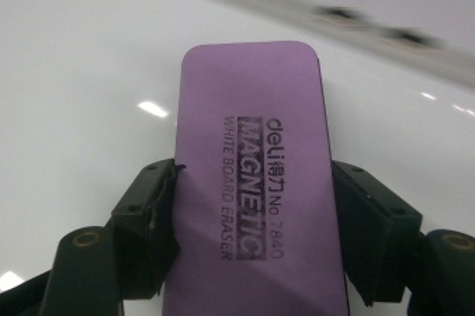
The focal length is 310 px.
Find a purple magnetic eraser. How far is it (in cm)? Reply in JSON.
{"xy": [255, 285], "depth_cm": 7.6}
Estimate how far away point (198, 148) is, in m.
0.09
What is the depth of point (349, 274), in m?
0.08
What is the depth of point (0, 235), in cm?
12.4
